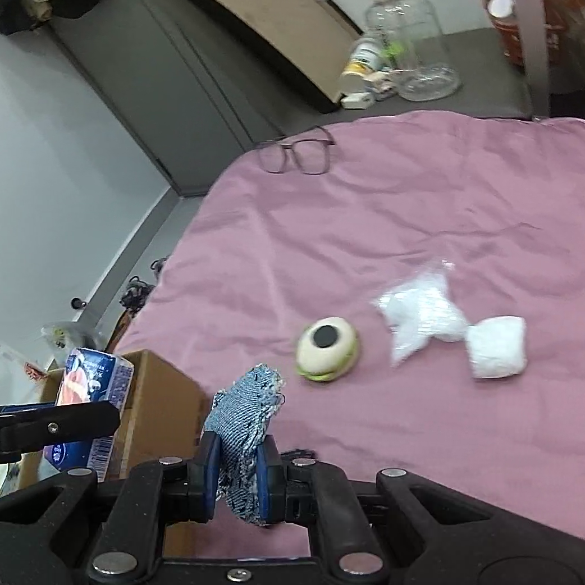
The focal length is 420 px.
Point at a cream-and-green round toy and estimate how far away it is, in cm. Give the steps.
Pixel: (328, 349)
Edges: (295, 350), (360, 350)
Size in pixels = 360 - 295 = 65 px
Real size: about 5.7 cm
Distance = focal length * real size / size in pixels = 420 * 5.7 / 65 = 36.8 cm
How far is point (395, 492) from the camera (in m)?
0.080
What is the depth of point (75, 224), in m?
1.427
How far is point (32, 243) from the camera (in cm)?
131.1
